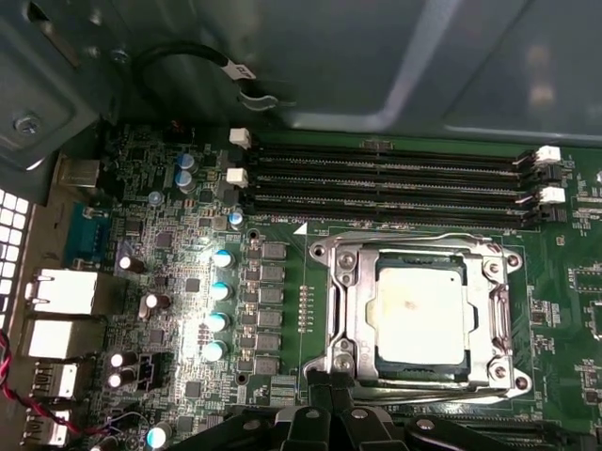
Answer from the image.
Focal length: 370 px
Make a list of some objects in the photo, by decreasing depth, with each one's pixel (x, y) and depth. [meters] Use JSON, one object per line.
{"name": "black RAM slot", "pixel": [277, 151], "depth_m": 0.186}
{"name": "black RAM slot", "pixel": [381, 175], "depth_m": 0.186}
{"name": "black RAM slot", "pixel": [468, 199], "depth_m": 0.184}
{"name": "black RAM slot", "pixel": [293, 209], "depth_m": 0.183}
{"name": "cylindrical capacitor", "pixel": [155, 198], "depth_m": 0.182}
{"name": "cylindrical capacitor", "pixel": [186, 162], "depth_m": 0.180}
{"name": "cylindrical capacitor", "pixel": [183, 179], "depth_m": 0.178}
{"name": "green motherboard", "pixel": [186, 269], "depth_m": 0.177}
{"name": "cylindrical capacitor", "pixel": [236, 220], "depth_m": 0.173}
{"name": "cylindrical capacitor", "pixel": [223, 258], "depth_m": 0.170}
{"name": "cylindrical capacitor", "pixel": [220, 291], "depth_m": 0.167}
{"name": "cylindrical capacitor", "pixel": [129, 263], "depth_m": 0.165}
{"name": "cylindrical capacitor", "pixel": [217, 321], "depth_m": 0.164}
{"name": "cylindrical capacitor", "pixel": [152, 301], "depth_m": 0.163}
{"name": "cylindrical capacitor", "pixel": [214, 350], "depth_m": 0.161}
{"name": "cylindrical capacitor", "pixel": [126, 376], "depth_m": 0.158}
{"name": "cylindrical capacitor", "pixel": [118, 360], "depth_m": 0.156}

